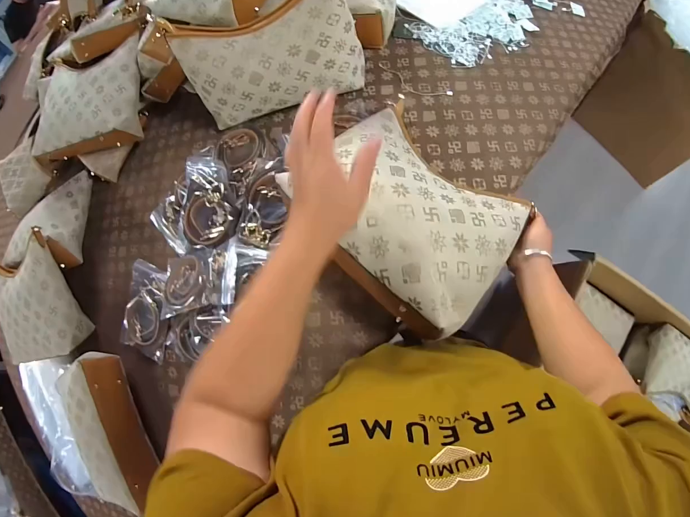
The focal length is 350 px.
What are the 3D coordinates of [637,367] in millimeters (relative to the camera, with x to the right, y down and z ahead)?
(944, 380, 806)

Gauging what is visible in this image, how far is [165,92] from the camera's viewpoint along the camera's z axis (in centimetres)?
60.1

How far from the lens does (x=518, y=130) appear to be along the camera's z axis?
519mm

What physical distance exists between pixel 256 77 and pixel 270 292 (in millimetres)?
368

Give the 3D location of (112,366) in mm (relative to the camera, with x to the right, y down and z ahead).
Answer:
(-425, 197, 509)

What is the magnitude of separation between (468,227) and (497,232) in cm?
4.3

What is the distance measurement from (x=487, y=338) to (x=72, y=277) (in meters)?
1.217

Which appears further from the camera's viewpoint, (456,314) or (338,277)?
(338,277)

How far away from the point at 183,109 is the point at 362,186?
1.811ft

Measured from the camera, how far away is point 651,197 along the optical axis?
3.432 feet

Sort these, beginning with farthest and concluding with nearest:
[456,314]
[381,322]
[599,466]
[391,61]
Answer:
[391,61] → [381,322] → [456,314] → [599,466]

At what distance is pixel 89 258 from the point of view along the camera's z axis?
0.630 metres

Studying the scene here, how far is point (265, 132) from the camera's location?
58.7 centimetres

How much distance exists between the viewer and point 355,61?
0.516 metres

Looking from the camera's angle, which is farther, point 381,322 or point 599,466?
point 381,322

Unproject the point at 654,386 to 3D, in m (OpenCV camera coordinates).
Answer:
(0.849, 0.380, 0.640)

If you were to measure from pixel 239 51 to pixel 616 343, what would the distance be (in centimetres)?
118.9

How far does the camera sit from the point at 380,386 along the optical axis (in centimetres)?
28.0

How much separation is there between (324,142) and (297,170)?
0.037 m

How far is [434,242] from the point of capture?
14.64 inches

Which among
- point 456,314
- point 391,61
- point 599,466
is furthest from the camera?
point 391,61

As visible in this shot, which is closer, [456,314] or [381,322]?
[456,314]

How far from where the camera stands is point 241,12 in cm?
47.0
